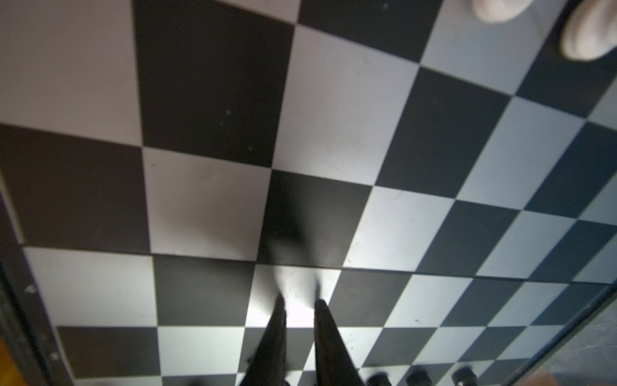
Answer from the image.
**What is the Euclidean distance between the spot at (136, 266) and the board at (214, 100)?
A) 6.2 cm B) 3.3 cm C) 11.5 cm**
A) 6.2 cm

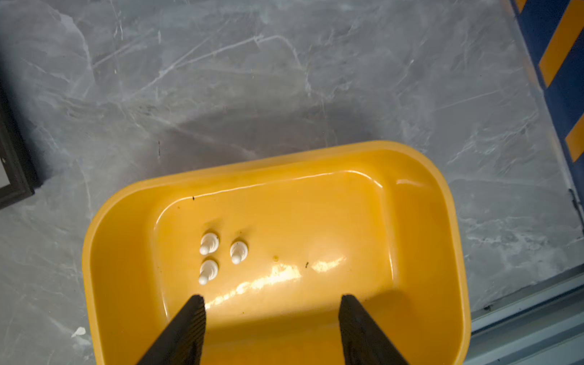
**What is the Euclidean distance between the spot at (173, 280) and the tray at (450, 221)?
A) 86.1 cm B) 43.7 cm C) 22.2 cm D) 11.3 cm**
C) 22.2 cm

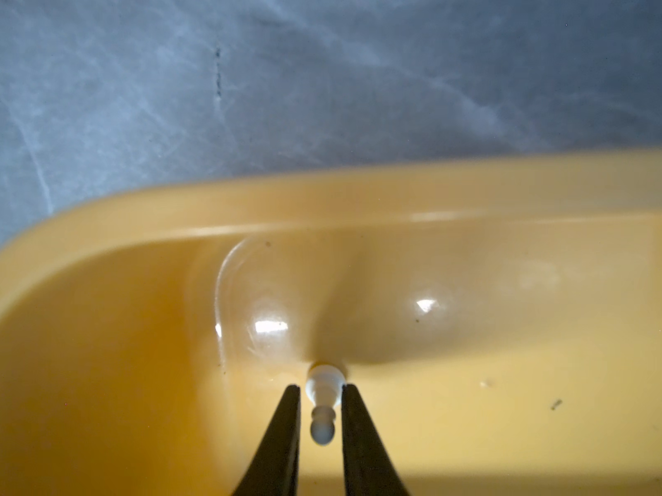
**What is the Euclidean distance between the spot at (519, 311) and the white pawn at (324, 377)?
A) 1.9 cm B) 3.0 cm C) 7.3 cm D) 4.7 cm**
C) 7.3 cm

